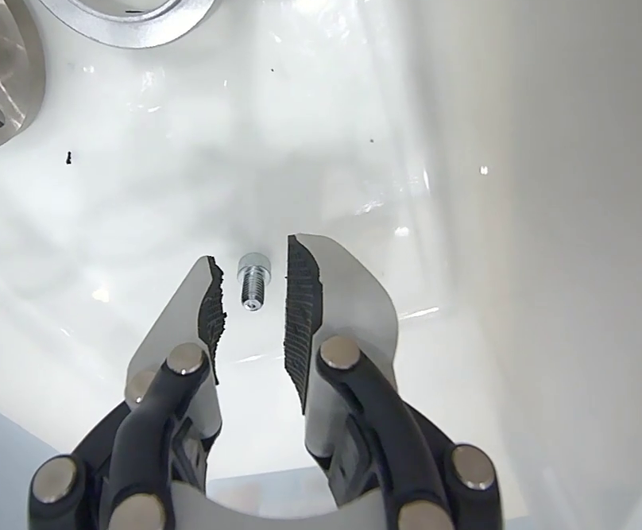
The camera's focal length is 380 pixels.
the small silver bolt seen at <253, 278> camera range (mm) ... 134
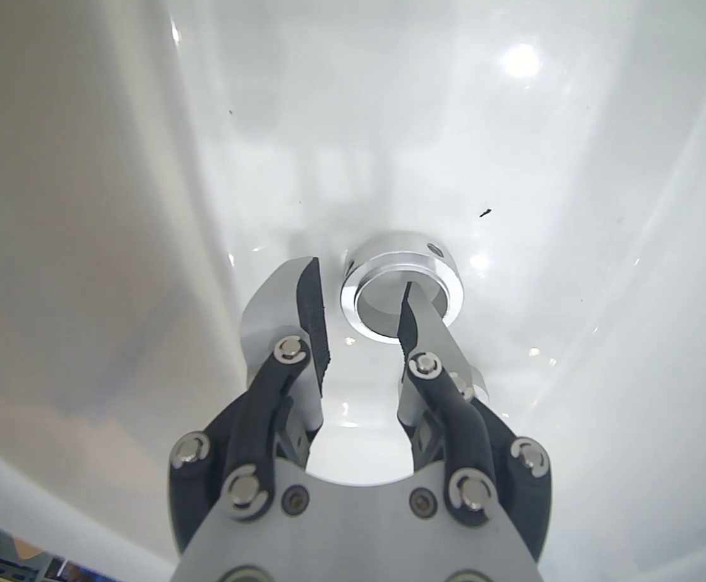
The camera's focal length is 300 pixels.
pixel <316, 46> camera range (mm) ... 85
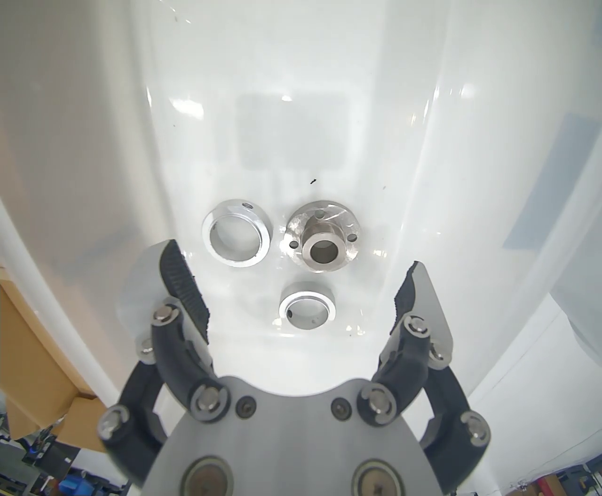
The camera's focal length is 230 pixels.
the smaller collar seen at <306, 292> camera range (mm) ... 186
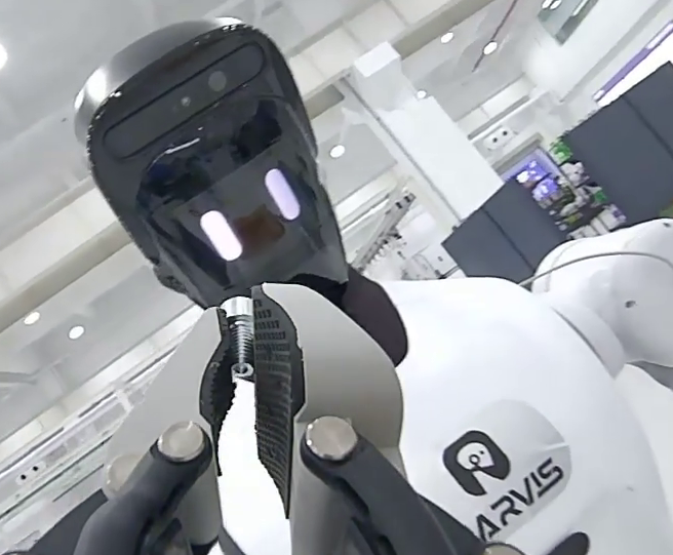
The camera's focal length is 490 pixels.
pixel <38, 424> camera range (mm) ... 5814
